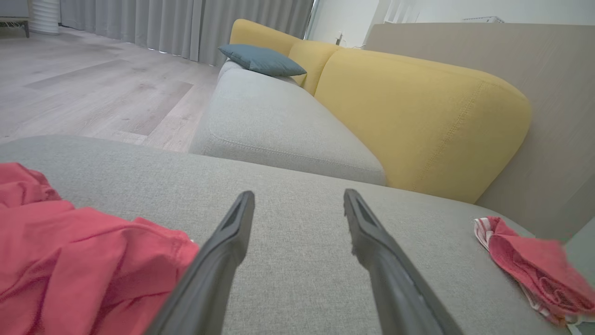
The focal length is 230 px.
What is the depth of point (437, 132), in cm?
61.2
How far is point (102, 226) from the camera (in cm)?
12.7
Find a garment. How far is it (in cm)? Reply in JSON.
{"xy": [94, 265], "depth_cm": 11.3}
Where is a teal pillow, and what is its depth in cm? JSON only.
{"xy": [263, 61], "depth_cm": 147.2}
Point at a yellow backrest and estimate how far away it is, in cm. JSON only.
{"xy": [437, 115], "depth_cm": 61.6}
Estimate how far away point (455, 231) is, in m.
0.38
